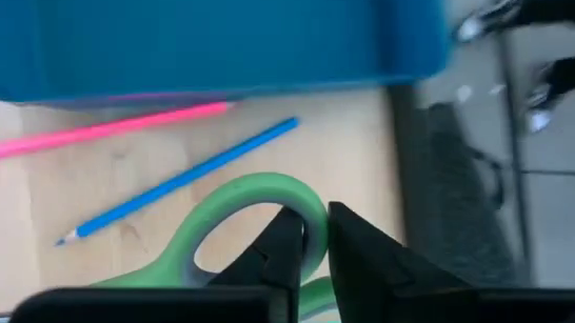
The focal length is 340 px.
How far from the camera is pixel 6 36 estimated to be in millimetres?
172

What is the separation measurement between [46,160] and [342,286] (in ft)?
0.662

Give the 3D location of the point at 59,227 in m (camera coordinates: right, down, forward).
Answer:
(-0.141, 0.041, 0.204)

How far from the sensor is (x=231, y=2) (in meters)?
0.235

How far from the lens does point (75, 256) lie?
0.207 meters

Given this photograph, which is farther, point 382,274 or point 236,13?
point 236,13

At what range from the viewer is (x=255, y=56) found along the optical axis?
24.0 centimetres

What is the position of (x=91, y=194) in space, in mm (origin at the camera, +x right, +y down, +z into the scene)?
(-124, 21, 210)

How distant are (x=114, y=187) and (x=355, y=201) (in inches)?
6.76

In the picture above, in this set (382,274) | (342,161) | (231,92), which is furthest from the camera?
(342,161)

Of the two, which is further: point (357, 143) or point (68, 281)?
point (357, 143)

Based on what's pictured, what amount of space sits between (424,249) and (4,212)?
290 millimetres

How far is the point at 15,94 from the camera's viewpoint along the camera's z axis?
0.166m

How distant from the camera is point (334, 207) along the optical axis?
10.0 cm

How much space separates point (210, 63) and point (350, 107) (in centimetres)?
11.0

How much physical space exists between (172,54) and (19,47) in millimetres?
83

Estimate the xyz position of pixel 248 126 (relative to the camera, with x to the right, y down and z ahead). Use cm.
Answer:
(-2.8, -2.5, 24.1)

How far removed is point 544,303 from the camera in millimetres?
35

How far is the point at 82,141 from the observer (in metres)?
0.209

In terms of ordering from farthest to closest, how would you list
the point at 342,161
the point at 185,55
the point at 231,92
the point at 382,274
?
the point at 342,161, the point at 185,55, the point at 231,92, the point at 382,274

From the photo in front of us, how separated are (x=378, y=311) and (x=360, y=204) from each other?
0.207 m

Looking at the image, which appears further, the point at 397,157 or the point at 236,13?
the point at 397,157

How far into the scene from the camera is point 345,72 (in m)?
0.258
